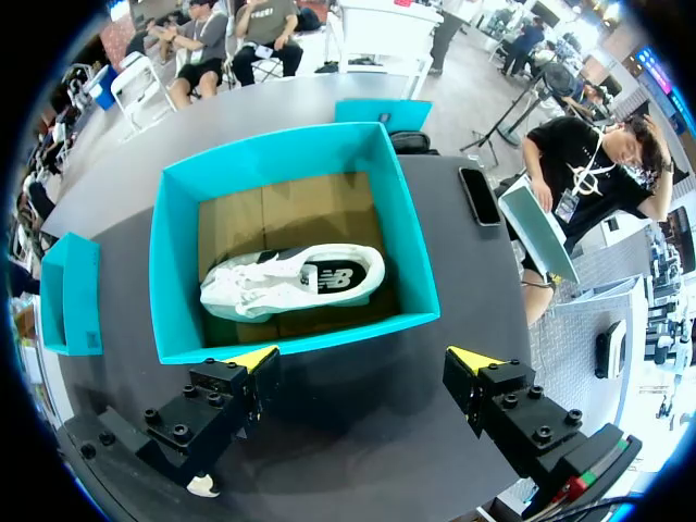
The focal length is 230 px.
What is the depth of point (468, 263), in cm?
43.5
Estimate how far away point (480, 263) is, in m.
0.44
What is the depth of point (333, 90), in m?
0.64
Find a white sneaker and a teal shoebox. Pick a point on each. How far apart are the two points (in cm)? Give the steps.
White sneaker: pixel (288, 281), depth ≈ 27.7 cm
Teal shoebox: pixel (175, 273), depth ≈ 27.2 cm
Offset across the image ≈ 20.4 cm
Depth offset = 27.7 - 27.2 = 0.5 cm
Straight-line distance = sqrt(offset across the image^2 + depth offset^2) = sqrt(20.4^2 + 0.5^2) = 20.4 cm
